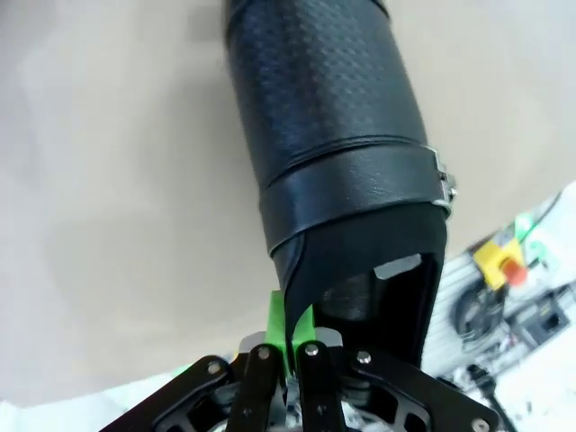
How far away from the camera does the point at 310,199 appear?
0.10 m

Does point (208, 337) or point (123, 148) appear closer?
point (123, 148)

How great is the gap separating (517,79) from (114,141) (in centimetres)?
32.7

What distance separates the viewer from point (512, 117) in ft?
0.78

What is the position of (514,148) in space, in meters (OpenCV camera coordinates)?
(0.213, -0.069, 0.254)

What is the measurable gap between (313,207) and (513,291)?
2.195 ft

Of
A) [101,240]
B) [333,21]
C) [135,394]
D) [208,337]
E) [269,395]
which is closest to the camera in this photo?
[269,395]

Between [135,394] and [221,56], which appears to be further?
[135,394]

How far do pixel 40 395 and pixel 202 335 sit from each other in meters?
0.30

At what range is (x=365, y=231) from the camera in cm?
10.0

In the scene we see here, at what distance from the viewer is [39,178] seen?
0.628 feet

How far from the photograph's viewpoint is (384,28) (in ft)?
0.38

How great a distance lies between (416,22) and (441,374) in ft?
2.67

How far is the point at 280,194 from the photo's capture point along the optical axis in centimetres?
11.0

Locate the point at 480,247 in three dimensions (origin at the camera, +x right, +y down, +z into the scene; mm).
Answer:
(313, 44, 473)

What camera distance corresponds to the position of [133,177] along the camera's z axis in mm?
209

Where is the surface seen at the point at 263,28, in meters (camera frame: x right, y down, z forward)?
(-0.010, -0.072, 0.108)

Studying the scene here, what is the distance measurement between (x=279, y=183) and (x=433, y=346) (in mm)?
663

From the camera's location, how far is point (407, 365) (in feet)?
0.30

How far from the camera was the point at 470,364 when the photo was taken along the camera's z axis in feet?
2.29

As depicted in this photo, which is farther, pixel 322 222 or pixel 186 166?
pixel 186 166

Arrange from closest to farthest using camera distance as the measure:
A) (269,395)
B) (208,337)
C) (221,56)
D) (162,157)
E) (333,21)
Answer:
(269,395), (333,21), (221,56), (162,157), (208,337)

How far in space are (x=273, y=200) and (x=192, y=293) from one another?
186 millimetres
